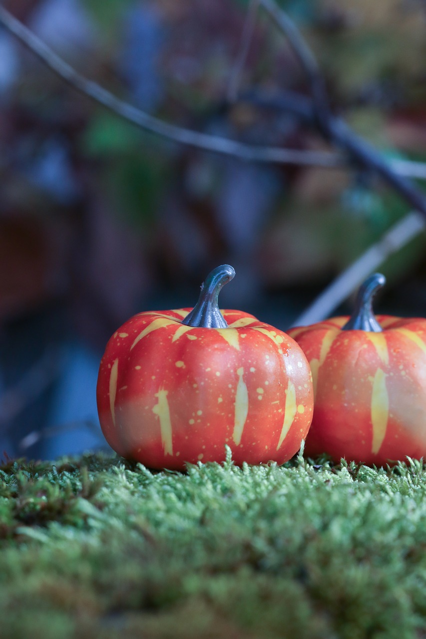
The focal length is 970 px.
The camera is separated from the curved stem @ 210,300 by 34.5 centimeters.
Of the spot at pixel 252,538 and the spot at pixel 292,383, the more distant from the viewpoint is the spot at pixel 292,383.
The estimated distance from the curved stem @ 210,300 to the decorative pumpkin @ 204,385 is 3.5 centimeters.
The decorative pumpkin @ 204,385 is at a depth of 32.5 centimeters.
